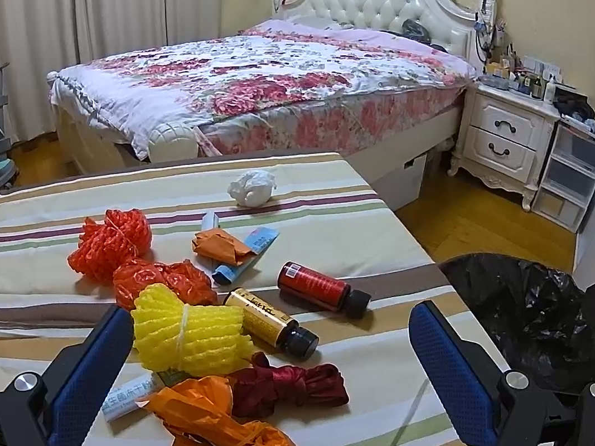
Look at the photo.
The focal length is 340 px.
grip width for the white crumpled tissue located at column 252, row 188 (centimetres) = 4.9
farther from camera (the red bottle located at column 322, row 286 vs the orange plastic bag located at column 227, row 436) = red bottle
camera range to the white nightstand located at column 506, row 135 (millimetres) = 1414
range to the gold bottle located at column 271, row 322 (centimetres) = 21.8
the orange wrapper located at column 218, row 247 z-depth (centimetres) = 27.8
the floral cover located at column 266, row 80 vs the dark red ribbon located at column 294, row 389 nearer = dark red ribbon
